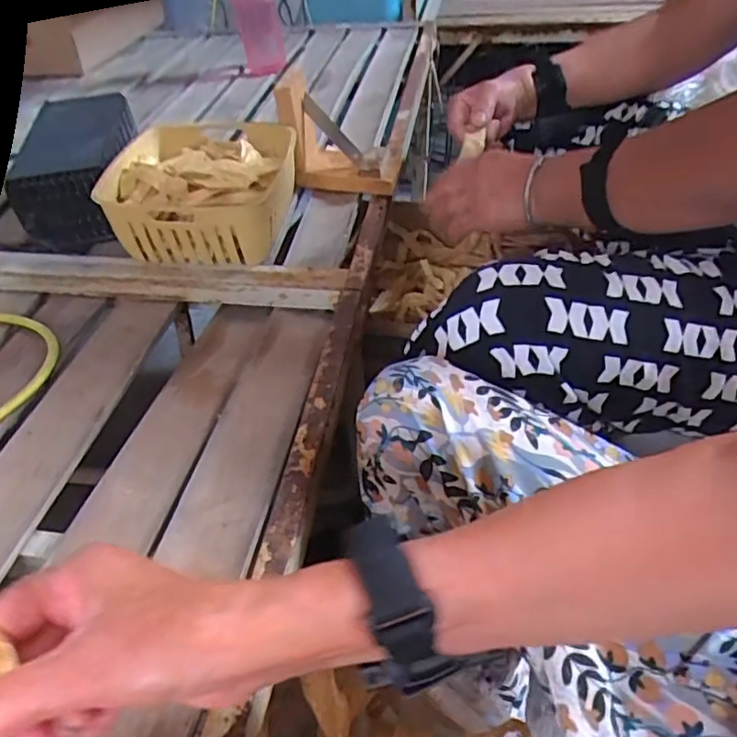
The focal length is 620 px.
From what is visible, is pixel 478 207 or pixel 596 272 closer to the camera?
pixel 596 272

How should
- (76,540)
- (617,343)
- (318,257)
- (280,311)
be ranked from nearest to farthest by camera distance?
(76,540)
(617,343)
(280,311)
(318,257)

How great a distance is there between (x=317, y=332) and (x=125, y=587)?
13.90 inches

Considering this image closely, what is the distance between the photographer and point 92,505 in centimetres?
42.0

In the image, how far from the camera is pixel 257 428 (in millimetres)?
463

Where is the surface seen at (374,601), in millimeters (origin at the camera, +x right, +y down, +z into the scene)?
(2, 91, 240)

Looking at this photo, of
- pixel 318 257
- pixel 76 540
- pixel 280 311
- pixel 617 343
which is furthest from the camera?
pixel 318 257

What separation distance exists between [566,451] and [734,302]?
0.21 meters

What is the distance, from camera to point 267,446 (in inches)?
17.60

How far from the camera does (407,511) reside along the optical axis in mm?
404

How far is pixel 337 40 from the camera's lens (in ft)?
3.81

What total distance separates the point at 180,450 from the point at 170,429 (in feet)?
0.09

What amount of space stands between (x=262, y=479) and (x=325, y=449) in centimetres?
5.5

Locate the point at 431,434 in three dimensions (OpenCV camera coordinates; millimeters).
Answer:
(39, 41, 383)

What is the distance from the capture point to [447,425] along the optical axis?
0.38 m

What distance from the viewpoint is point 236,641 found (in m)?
0.23

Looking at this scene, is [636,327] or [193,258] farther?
[193,258]

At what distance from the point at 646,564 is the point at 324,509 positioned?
63.9 centimetres

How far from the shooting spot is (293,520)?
1.318 ft

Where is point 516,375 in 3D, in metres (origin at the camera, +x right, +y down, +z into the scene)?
(0.107, 0.005, 0.447)

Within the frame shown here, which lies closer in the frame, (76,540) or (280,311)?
(76,540)

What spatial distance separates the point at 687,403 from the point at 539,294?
6.16 inches

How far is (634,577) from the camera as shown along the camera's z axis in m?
0.24
